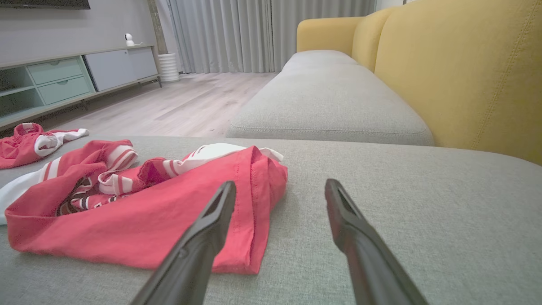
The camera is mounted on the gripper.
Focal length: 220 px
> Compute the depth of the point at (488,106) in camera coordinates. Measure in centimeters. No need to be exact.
43 cm
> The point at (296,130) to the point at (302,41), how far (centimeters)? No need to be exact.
247 cm
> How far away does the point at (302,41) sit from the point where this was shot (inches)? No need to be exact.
106 in
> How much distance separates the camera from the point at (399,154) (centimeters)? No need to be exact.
34 cm
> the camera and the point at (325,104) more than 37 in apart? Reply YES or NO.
NO
